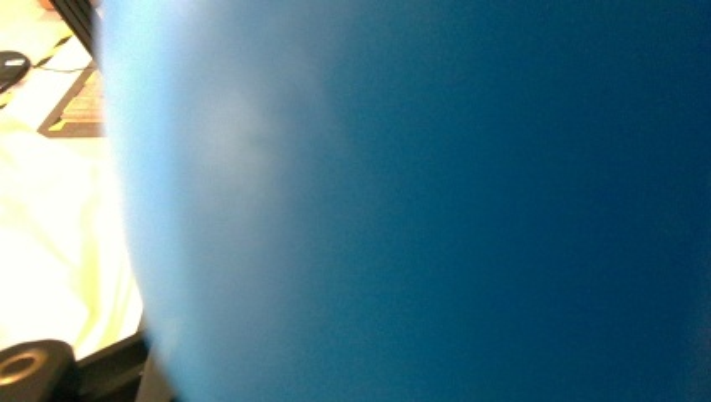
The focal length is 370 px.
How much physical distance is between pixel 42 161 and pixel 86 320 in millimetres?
161

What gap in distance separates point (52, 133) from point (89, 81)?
30.5 cm

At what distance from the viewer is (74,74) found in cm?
150.0

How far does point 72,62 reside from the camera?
1.531m

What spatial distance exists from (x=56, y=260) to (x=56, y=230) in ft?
0.101

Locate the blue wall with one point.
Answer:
(436,201)

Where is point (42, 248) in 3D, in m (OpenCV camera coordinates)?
(-0.243, 0.038, 0.282)

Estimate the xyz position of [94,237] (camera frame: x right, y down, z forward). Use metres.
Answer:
(-0.226, 0.032, 0.314)

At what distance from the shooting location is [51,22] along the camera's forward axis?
1.743 metres

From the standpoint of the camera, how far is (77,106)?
4.592ft

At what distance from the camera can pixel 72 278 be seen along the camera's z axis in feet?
0.913

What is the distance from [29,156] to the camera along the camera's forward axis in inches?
13.38

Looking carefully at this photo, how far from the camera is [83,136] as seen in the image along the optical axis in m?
1.299

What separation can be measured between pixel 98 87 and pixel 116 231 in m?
1.459

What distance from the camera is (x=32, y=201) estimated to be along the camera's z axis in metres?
0.311
